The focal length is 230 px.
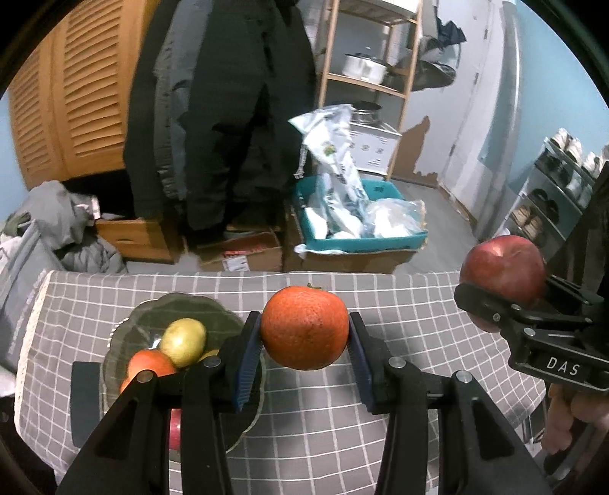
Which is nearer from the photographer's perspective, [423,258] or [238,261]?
[238,261]

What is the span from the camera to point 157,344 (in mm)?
301

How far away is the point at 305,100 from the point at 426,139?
4.649 ft

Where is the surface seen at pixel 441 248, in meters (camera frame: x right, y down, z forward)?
(0.803, -0.049, 1.183)

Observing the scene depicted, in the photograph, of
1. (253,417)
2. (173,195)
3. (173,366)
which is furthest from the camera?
(173,195)

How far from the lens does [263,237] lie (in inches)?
32.04

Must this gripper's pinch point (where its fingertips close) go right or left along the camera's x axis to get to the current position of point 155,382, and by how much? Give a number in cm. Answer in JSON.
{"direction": "left", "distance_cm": 5.0}

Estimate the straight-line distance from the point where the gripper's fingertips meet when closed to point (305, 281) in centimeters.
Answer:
27.1

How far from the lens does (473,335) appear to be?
1.266 feet

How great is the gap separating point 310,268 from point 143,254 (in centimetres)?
67.3

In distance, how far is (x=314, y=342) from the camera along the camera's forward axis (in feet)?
0.310

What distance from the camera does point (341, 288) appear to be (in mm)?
408

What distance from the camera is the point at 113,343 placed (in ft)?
0.803

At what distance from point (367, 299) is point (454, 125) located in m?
1.806

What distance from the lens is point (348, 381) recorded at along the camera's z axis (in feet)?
0.996

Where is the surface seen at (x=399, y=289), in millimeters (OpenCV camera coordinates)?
(189, 63, 426)

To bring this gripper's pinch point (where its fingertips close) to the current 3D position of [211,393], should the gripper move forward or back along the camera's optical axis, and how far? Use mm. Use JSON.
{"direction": "back", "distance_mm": 71}

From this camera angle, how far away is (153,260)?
31.87 inches

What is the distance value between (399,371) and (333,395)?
0.262 m

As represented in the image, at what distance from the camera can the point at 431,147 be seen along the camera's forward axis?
1.500m

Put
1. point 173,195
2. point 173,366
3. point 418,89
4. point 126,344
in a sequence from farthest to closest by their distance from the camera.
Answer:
point 418,89
point 173,195
point 126,344
point 173,366

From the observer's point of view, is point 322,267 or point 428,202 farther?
point 428,202

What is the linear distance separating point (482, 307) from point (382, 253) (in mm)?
514

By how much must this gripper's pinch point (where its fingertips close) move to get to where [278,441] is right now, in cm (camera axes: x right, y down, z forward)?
(-3.2, 19.9, 9.8)

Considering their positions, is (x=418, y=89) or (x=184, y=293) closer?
(x=184, y=293)

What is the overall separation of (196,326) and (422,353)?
37.8 centimetres

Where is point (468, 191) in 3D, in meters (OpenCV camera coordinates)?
(1.327, -0.523, 1.479)
